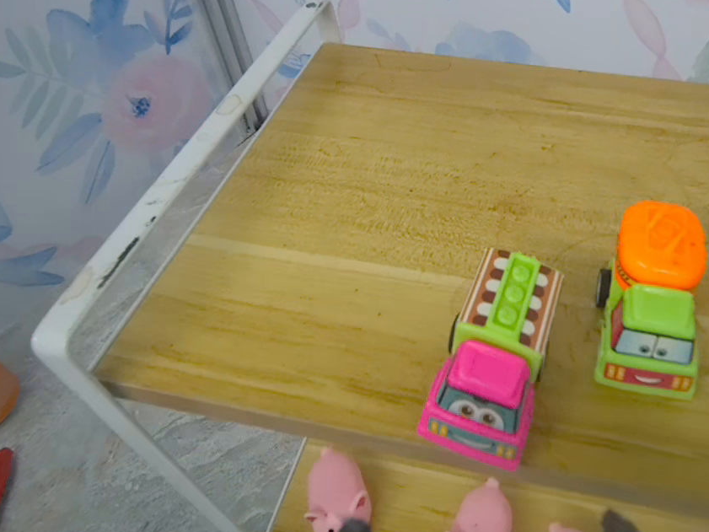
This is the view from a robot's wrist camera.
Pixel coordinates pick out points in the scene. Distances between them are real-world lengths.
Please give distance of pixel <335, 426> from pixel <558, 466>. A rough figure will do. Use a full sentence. Pixel <335, 426> and pixel <558, 466> are 0.07 metres apart.
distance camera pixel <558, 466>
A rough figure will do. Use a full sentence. In camera coordinates, pixel <558, 466> has a depth of 0.16 metres.
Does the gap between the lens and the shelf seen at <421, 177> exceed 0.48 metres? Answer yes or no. no
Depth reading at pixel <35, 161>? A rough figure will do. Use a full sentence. Pixel <35, 161> sits 0.72 metres from the camera.
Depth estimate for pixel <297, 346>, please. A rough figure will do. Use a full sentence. Pixel <297, 346> appears at a camera distance of 0.20 metres.
